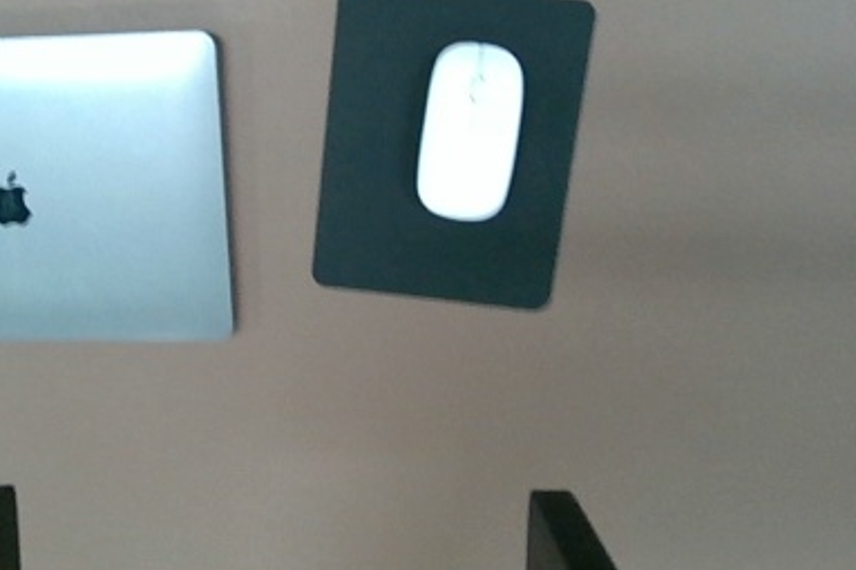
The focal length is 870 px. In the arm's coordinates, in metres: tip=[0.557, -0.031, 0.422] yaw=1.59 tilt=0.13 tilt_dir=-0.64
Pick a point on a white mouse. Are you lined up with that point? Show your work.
White mouse: pixel (477, 83)
Going straight down, the gripper lands at: (361, 177)
Gap right in the image ≈ 0.074 m
Gap up in the image ≈ 0.063 m
Image right, in the arm's axes = (cos(yaw), sin(yaw)) = (cos(1.59), sin(1.59)) = (-0.019, 1.000)
Image up, in the arm's axes = (-sin(yaw), cos(yaw)) = (-1.000, -0.019)
Move = gap right × image right + gap up × image up = 0.074 × (-0.019, 1.000) + 0.063 × (-1.000, -0.019) = (-0.064, 0.073) m
Goal = tip + move = (0.557, -0.031) + (-0.064, 0.073) = (0.493, 0.042) m
Length of the move = √((-0.064)² + 0.073²) = 0.097 m
Lined up (within 0.02 m)? 0.097 ≥ 0.02, so no
